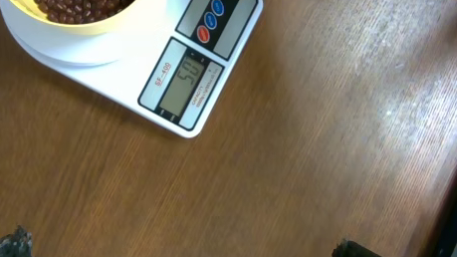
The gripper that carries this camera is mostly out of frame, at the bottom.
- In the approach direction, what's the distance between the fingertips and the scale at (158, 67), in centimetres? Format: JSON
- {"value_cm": 21.4}
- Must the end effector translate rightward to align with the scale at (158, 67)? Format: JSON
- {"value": false}
